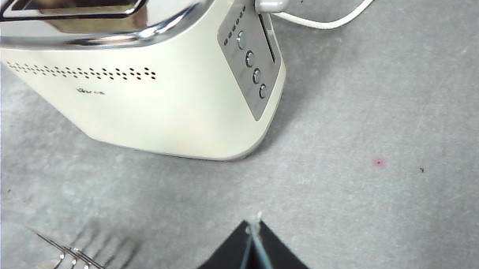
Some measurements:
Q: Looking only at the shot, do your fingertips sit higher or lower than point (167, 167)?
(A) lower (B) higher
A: (A) lower
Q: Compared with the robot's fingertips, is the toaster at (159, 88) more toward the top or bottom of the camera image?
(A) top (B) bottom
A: (A) top
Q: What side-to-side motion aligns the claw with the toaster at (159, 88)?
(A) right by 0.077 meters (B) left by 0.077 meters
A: (B) left by 0.077 meters
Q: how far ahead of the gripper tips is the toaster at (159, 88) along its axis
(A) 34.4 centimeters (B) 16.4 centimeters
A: (B) 16.4 centimeters
